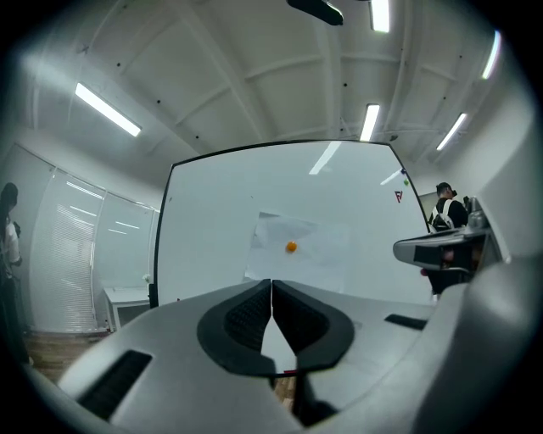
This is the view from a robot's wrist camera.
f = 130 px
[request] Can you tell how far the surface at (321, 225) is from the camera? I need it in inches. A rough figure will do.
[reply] ~16 inches.
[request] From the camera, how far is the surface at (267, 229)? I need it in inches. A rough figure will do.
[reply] ~17 inches.
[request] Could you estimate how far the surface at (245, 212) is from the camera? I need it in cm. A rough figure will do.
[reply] ~45 centimeters.
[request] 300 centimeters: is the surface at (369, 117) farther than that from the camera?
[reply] No.
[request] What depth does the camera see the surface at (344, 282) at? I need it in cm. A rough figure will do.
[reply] ~35 centimeters.
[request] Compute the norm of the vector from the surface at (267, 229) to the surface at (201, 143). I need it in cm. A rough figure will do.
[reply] ~335 centimeters.
